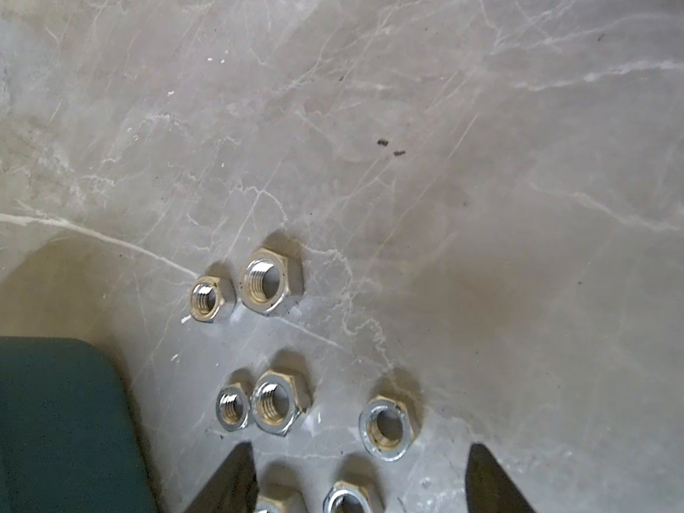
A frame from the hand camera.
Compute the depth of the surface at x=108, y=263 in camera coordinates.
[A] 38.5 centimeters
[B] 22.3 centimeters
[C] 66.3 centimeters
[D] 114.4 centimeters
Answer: B
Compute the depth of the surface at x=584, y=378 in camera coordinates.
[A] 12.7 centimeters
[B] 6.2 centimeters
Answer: A
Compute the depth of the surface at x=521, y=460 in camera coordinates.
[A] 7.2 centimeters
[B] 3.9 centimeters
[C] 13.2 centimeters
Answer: C
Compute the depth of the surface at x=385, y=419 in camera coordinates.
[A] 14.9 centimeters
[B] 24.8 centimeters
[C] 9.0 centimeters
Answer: A
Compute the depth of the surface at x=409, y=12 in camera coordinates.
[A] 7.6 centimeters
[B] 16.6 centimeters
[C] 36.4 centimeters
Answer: B
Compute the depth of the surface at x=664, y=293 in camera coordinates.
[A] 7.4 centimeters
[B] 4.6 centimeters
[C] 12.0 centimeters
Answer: C
